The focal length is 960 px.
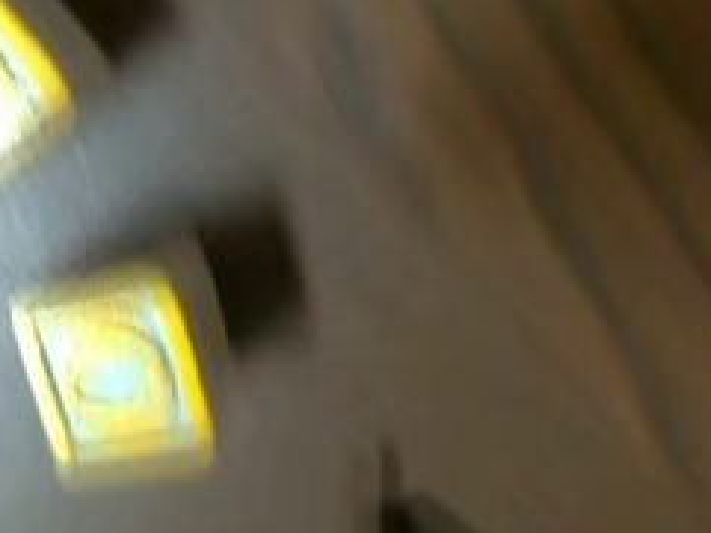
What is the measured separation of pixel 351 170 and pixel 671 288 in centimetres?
5.9

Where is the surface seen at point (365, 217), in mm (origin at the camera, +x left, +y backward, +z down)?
(-1, -180, -9)

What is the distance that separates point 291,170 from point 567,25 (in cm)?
5.2

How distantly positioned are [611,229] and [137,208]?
0.276ft

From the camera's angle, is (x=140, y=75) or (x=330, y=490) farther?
(x=330, y=490)

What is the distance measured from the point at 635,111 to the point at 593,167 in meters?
0.01

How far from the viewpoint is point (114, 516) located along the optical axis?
0.650 ft

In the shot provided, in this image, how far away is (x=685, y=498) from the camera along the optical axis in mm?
197

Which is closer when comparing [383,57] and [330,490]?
[383,57]

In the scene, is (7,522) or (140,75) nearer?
(140,75)

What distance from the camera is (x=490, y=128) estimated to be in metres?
0.18

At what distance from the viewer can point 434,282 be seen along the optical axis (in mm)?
184

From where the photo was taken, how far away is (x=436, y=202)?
180mm

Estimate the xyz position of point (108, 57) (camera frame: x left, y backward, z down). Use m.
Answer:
(0.045, -0.170, -0.038)

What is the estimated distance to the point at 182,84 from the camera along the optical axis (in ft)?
0.56

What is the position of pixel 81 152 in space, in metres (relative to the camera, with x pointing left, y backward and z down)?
(0.051, -0.175, -0.022)

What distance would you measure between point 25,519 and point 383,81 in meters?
0.12

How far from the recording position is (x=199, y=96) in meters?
0.17

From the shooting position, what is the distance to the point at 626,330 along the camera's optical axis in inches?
7.36

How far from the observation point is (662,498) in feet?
0.65

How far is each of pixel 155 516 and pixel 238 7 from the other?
105 millimetres
